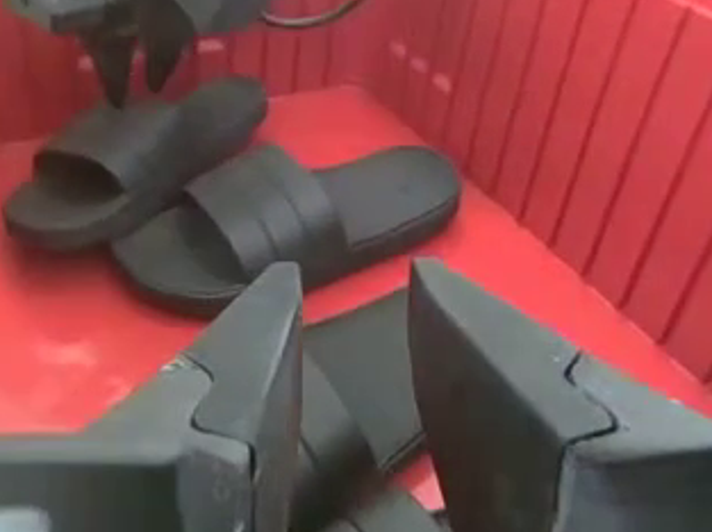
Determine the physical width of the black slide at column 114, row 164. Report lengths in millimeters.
82
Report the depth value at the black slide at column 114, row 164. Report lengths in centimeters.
45.4
